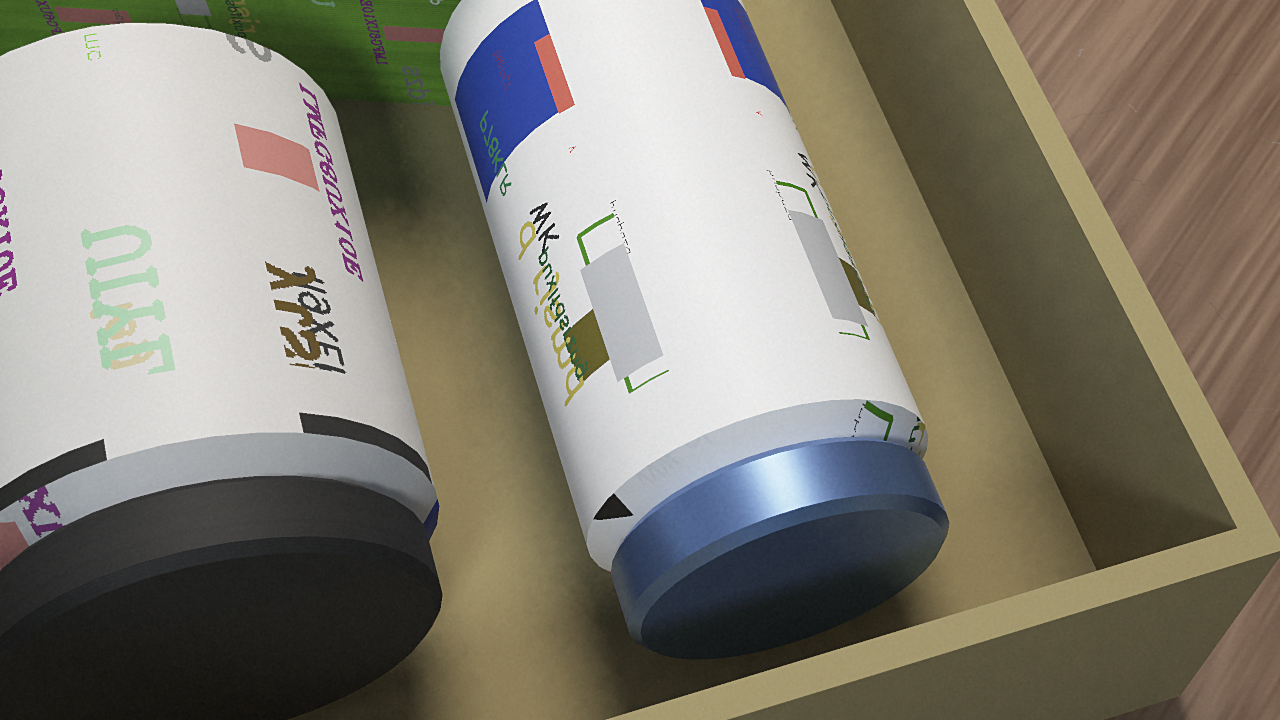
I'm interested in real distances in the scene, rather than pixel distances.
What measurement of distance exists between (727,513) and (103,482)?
0.105m

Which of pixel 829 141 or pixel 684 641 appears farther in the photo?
pixel 829 141

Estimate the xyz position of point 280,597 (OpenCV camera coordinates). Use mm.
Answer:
(-62, 41, 295)

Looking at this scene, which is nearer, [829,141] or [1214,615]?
[1214,615]

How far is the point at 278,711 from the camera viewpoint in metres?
0.338

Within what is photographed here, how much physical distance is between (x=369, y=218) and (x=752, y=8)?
0.368ft

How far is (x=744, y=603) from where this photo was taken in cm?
32.1

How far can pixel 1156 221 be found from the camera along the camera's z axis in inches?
15.88

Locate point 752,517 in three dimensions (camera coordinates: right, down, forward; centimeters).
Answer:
(1.9, 2.7, 29.6)

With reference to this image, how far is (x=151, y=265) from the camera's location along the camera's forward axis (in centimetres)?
29.9

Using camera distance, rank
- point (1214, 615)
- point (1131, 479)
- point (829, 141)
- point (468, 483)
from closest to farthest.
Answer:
point (1214, 615) → point (1131, 479) → point (468, 483) → point (829, 141)

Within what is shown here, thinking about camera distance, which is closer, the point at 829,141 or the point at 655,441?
the point at 655,441

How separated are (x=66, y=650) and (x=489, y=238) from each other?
0.503 ft

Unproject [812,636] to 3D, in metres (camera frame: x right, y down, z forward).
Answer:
(0.036, 0.057, 0.353)

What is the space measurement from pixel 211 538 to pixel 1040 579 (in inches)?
6.83

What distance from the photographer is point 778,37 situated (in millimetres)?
432

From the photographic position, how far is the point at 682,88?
1.112 ft

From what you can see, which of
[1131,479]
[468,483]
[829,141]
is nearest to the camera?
[1131,479]

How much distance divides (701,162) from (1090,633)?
11.3cm

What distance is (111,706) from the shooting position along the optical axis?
0.313m

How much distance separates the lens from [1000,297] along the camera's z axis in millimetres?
370

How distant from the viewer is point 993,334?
38.2 centimetres

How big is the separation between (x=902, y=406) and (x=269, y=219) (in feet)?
0.399
